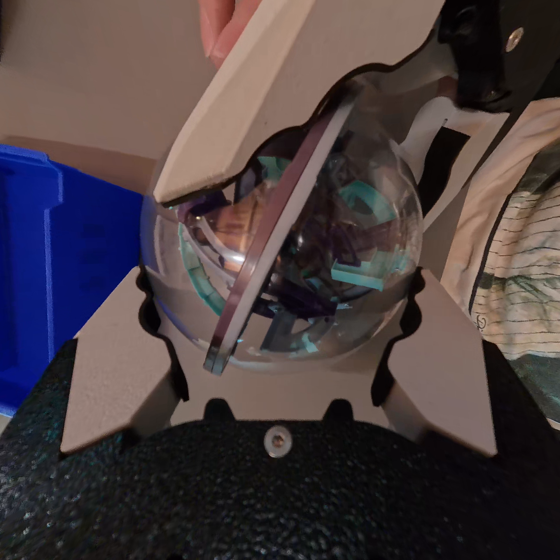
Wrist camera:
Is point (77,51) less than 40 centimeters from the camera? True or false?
true
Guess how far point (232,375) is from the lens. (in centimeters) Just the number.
27.3
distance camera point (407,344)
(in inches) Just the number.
3.0
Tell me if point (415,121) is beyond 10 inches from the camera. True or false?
false
